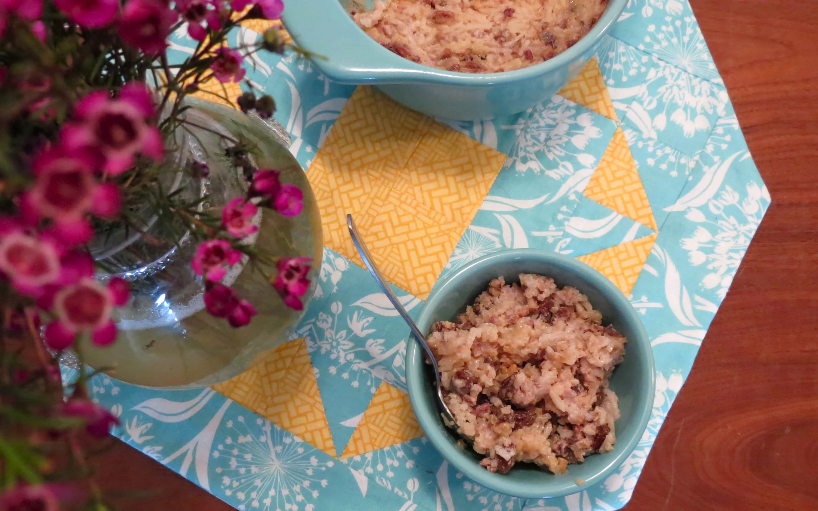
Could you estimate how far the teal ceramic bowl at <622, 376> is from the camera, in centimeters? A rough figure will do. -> About 41 centimeters
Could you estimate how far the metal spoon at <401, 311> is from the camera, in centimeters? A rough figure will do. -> About 40 centimeters
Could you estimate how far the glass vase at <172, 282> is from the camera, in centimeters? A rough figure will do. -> About 32 centimeters
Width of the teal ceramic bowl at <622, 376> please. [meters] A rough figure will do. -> About 0.12 meters
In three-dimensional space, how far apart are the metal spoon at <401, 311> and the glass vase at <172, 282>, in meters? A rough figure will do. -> About 0.13 meters
